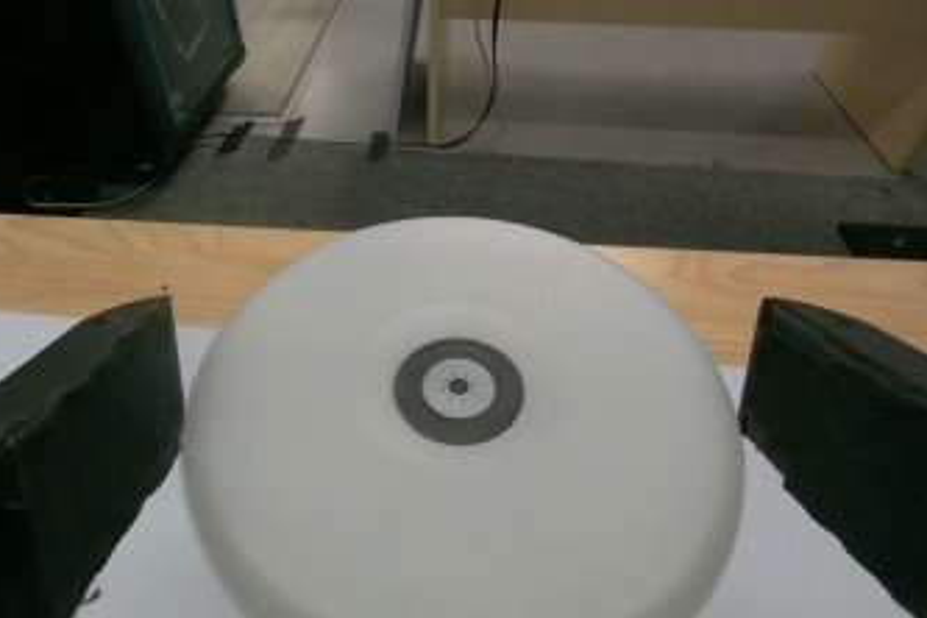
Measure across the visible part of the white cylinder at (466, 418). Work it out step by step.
Physical size ≈ 7.7 cm
Opposite edges: (187, 418), (733, 418)
Size in the image = 733 − 187 = 546 px
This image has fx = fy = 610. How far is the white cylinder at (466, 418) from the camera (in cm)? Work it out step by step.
Depth = focal length × physical size / size in the image = 610 × 7.7 / 546 = 8.6 cm
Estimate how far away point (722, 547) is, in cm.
7.7
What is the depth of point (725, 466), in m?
0.08
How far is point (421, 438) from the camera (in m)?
0.09
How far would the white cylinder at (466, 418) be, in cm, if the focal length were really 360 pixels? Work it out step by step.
Depth = focal length × physical size / size in the image = 360 × 7.7 / 546 = 5.1 cm
